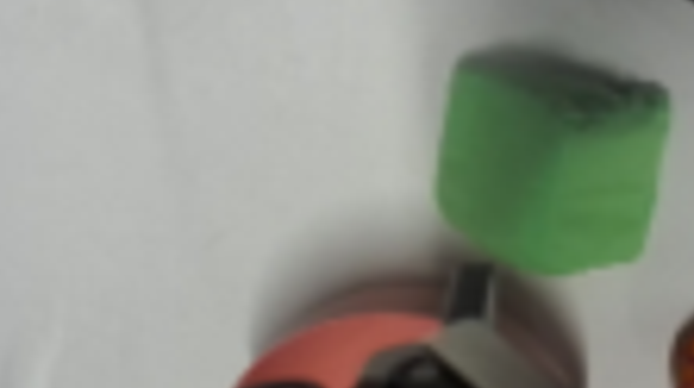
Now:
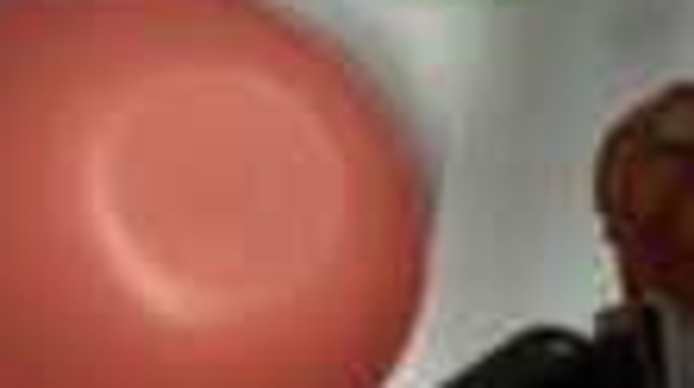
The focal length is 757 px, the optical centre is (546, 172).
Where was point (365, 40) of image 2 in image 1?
[524, 290]
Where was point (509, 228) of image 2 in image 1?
out of view
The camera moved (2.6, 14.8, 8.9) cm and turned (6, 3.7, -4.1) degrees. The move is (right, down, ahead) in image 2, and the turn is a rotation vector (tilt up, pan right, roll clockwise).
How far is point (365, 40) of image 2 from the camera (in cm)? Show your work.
Match in image 1: (524, 290)
Lens distortion: small
Corrected for the turn = (524, 290) rotated by (-6, -3.7, 4.1) degrees = (462, 370)
Shift in y = 370 - 40 = 330 px
Pixels from centre = 370 - 172 = 198 px
Depth = (focal length · move down - pixels from centre · move ahead) / shift = (757 · 14.8 - 198 · 8.9) / 330 = (11203.6 - 1762.2) / 330 = 9441.4 / 330 = 28.6 cm
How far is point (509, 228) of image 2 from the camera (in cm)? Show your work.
Match in image 1: out of view, so can't triangulate
Estimated depth ≈ 30.5 cm
